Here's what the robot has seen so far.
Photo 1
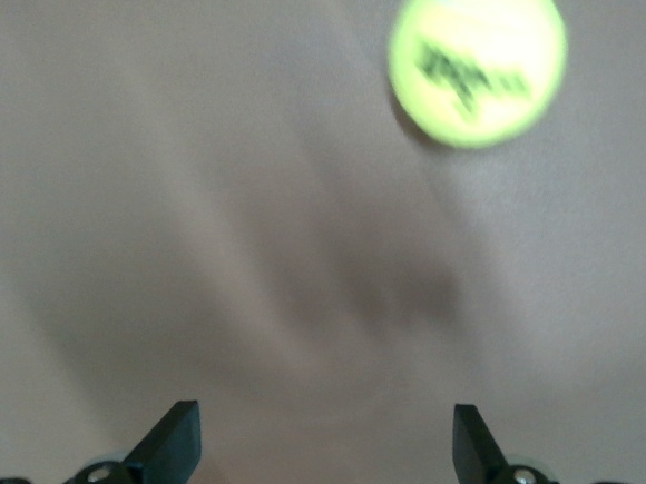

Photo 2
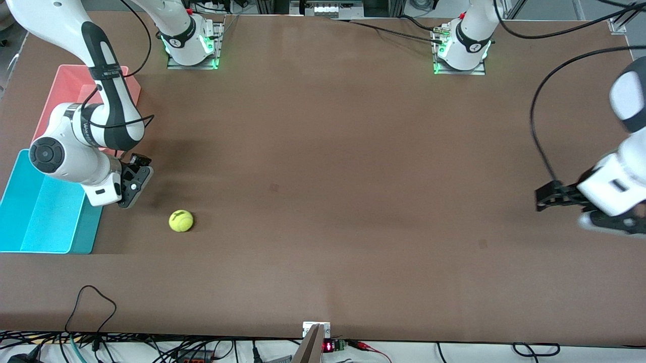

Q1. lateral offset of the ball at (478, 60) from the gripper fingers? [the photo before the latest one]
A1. 2.4 inches to the right

